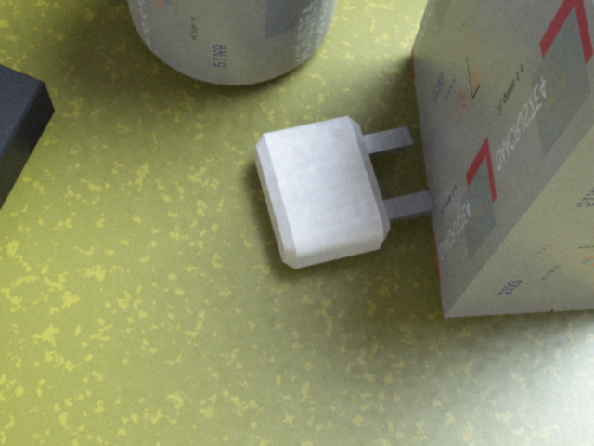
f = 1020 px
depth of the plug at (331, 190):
299mm
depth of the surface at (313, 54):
335mm
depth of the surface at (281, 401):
296mm
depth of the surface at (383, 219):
298mm
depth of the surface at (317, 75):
333mm
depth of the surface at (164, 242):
310mm
